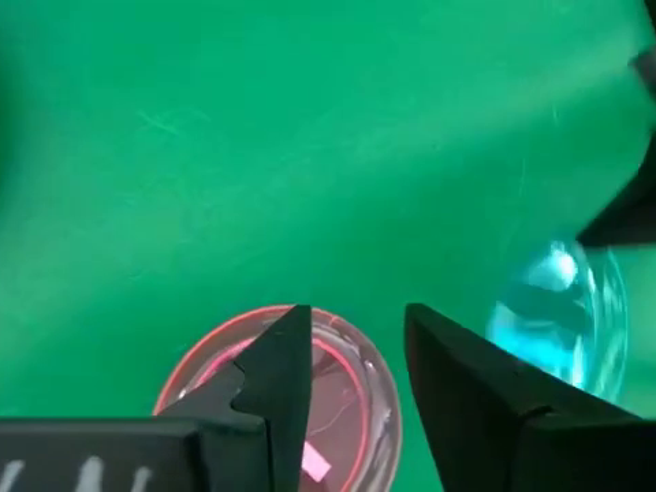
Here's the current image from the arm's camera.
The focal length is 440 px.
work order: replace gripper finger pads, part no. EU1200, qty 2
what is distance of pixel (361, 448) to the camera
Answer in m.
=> 0.288 m
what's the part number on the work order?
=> the part number is EU1200.
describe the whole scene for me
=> a black two-fingered gripper is over a smooth green surface. a see-through pink round dish with a small pink piece showing in it sits near the fingers, and a shiny clear blue round object is off to the right. more black shapes poke in at the right edge.
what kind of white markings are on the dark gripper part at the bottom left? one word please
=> stripes
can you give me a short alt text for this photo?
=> a black gripper reaches over a green surface with a clear pink round dish and a clear blue round object on it.
